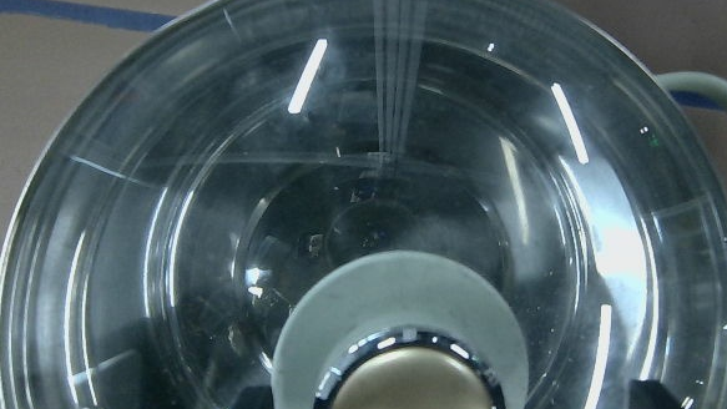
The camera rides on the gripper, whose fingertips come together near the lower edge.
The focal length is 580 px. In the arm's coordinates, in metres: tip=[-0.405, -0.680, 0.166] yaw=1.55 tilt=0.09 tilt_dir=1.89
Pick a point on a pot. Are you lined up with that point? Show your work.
Pot: pixel (383, 258)
Going straight down, the gripper lands at: (447, 396)
Error right in the picture ≈ -0.018 m
Error up in the picture ≈ 0.041 m
Picture right, in the arm's axes = (cos(yaw), sin(yaw)) = (cos(1.55), sin(1.55)) = (0.021, 1.000)
Picture up, in the arm's axes = (-sin(yaw), cos(yaw)) = (-1.000, 0.021)
Move = error right · picture right + error up · picture up = -0.018 · (0.021, 1.000) + 0.041 · (-1.000, 0.021) = (-0.041, -0.017) m
Goal = tip + move = (-0.405, -0.680) + (-0.041, -0.017) = (-0.446, -0.697) m
Distance to move = √((-0.041)² + (-0.017)²) = 0.044 m
Lined up (within 0.02 m)? 0.044 ≥ 0.02, so no
